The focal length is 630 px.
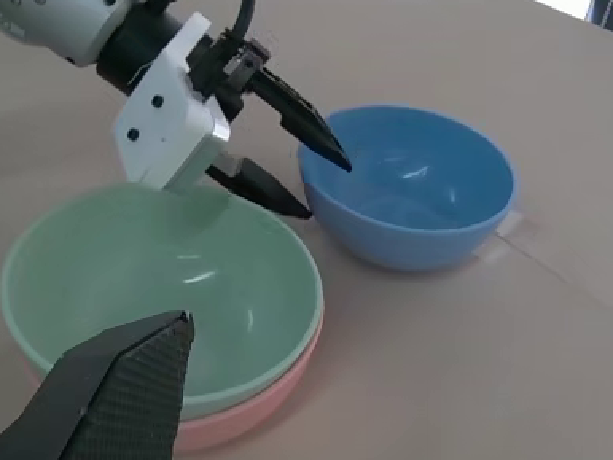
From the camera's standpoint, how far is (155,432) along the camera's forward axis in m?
0.084

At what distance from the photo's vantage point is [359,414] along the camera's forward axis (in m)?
0.306

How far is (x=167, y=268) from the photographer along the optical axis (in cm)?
33.9

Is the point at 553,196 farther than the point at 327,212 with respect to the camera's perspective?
Yes

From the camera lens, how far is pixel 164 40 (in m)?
0.320

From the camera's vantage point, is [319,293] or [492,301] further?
[492,301]

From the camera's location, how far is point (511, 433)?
11.93 inches

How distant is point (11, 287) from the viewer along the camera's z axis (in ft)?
0.867

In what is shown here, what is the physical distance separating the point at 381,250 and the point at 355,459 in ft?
0.381

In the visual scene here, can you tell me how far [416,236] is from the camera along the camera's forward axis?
1.078 feet

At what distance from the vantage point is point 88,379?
0.072 metres

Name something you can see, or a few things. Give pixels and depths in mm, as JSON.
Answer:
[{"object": "pink bowl", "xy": [263, 408], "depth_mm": 273}]

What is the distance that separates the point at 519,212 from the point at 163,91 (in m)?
0.269

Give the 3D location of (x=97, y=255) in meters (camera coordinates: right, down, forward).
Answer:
(-0.105, 0.013, 0.321)

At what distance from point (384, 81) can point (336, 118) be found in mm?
183

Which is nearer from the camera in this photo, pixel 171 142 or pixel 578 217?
pixel 171 142

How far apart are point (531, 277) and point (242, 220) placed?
0.615ft

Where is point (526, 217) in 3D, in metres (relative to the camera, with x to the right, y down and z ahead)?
(0.155, -0.009, 0.431)
